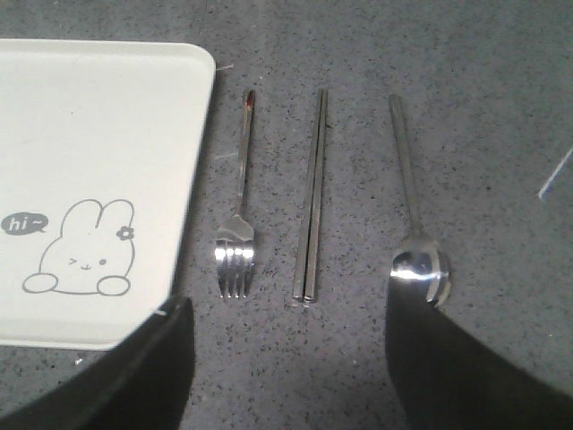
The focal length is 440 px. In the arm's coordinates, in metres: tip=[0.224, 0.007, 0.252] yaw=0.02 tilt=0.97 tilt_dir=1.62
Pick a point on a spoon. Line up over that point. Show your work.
Spoon: at (421, 264)
Spot straight below the gripper: (306, 420)
Error right in the image ≈ 0.076 m
Error up in the image ≈ 0.090 m
Image right, in the arm's axes = (cos(yaw), sin(yaw)) = (cos(0.02), sin(0.02)) = (1.000, 0.020)
Image up, in the arm's axes = (-sin(yaw), cos(yaw)) = (-0.020, 1.000)
Move = error right * image right + error up * image up = 0.076 * (1.000, 0.020) + 0.090 * (-0.020, 1.000) = (0.074, 0.092) m
Target = tip + move = (0.224, 0.007) + (0.074, 0.092) = (0.298, 0.099) m
Distance to move = sqrt(0.074^2 + 0.092^2) = 0.118 m
Lined up already (within 0.02 m)? 0.118 >= 0.02, so no
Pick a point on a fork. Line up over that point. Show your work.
Fork: at (235, 233)
Spot straight below the gripper: (306, 420)
Error right in the image ≈ -0.044 m
Error up in the image ≈ 0.114 m
Image right, in the arm's axes = (cos(yaw), sin(yaw)) = (cos(0.02), sin(0.02)) = (1.000, 0.020)
Image up, in the arm's axes = (-sin(yaw), cos(yaw)) = (-0.020, 1.000)
Move = error right * image right + error up * image up = -0.044 * (1.000, 0.020) + 0.114 * (-0.020, 1.000) = (-0.046, 0.113) m
Target = tip + move = (0.224, 0.007) + (-0.046, 0.113) = (0.178, 0.120) m
Distance to move = sqrt((-0.046)^2 + 0.113^2) = 0.122 m
Lined up already (within 0.02 m)? 0.122 >= 0.02, so no
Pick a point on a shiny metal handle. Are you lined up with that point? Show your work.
Shiny metal handle: at (398, 121)
Spot straight below the gripper: (306, 420)
Error right in the image ≈ 0.081 m
Error up in the image ≈ 0.214 m
Image right, in the arm's axes = (cos(yaw), sin(yaw)) = (cos(0.02), sin(0.02)) = (1.000, 0.020)
Image up, in the arm's axes = (-sin(yaw), cos(yaw)) = (-0.020, 1.000)
Move = error right * image right + error up * image up = 0.081 * (1.000, 0.020) + 0.214 * (-0.020, 1.000) = (0.077, 0.216) m
Target = tip + move = (0.224, 0.007) + (0.077, 0.216) = (0.301, 0.223) m
Distance to move = sqrt(0.077^2 + 0.216^2) = 0.229 m
Lined up (within 0.02 m)? 0.229 >= 0.02, so no
